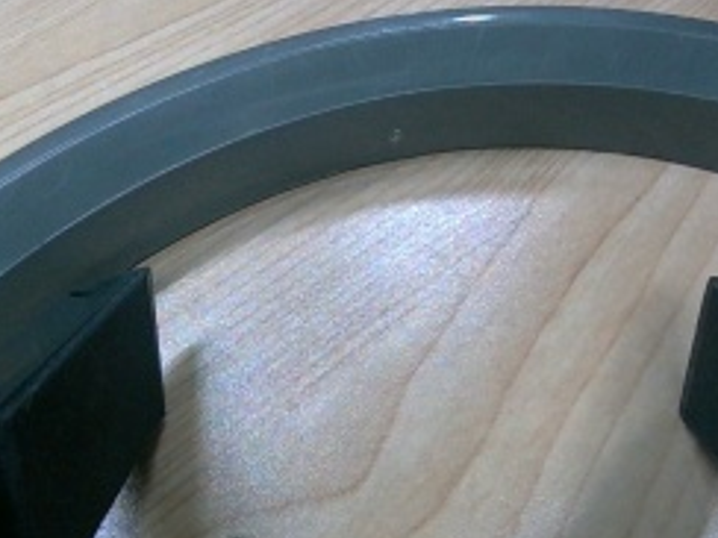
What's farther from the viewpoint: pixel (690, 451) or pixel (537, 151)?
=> Pixel (537, 151)
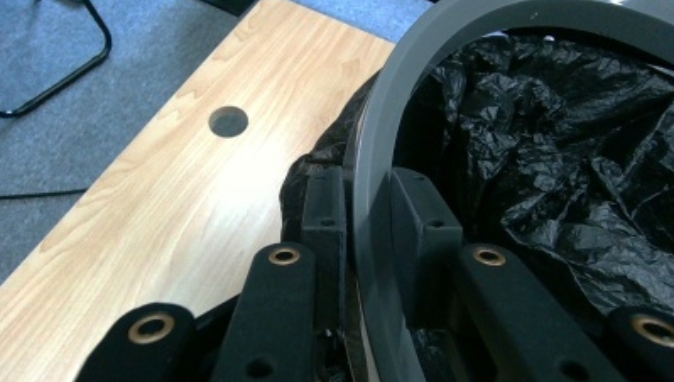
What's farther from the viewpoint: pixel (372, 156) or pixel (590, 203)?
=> Pixel (590, 203)
